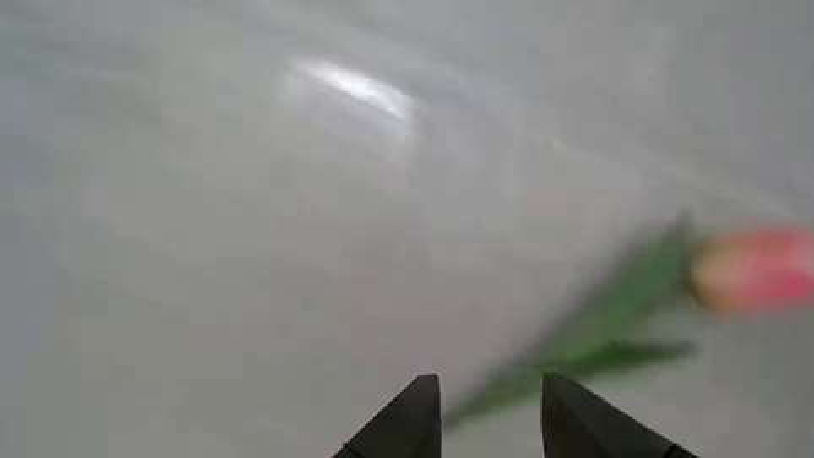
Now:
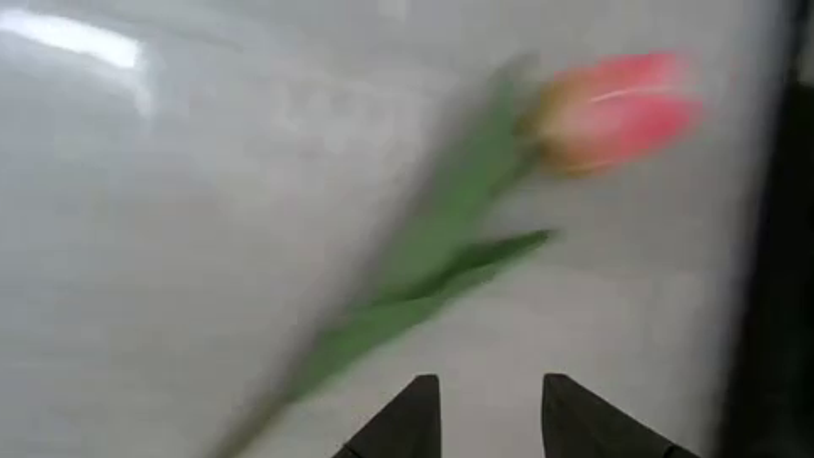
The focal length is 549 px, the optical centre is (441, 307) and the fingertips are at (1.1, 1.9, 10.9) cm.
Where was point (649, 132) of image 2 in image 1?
[785, 288]
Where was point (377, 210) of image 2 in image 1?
[554, 303]
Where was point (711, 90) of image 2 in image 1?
out of view
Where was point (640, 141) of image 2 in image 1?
[772, 296]
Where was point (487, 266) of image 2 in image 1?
[633, 361]
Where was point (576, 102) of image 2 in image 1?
[723, 255]
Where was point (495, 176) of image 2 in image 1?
[650, 297]
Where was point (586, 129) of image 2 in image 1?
[729, 276]
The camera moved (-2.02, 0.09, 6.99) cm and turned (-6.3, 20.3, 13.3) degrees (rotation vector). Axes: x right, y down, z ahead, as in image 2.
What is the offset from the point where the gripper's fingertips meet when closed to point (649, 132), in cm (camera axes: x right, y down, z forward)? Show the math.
Same point in image 1: (785, 288)
Lens distortion: small
Corrected for the turn = (785, 288) rotated by (6.3, -20.3, -13.3) degrees = (542, 185)
Disparity in x = 542 − 649 = -107 px
Pixels from centre = 542 − 441 = 101 px
Depth = (focal length × move right − pixels from centre × move ahead) ÷ disparity = (549 × (-2.02) − 101 × 6.99) ÷ (-107) = (-1108.98 − 705.99) ÷ (-107) = -1814.97 ÷ (-107) = 17.0 cm
Right of the camera = (x − centre x) × depth ÷ focal length = (649 − 441) × 17.0 ÷ 549 = 6.4 cm
Down from the camera = (y − centre y) × depth ÷ focal length = (132 − 307) × 17.0 ÷ 549 = -5.4 cm
Offset = (right, down, depth) − fingertips = (6.4, -5.4, 17.0) − (1.1, 1.9, 10.9) = (5.3, -7.3, 6.1) cm
If I closed now, would that point be between the fingertips? no
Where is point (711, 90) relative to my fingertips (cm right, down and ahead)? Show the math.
Same point in image 1: out of view, so can't triangulate
Depth by eye ≈ 22.3 cm
Right of the camera ≈ 11.1 cm
Down from the camera ≈ -8.9 cm
Offset = (right, down, depth) − fingertips = (11.1, -8.9, 22.3) − (1.1, 1.9, 10.9) = (10.0, -10.8, 11.4) cm
If I closed now, would that point be between the fingertips? no
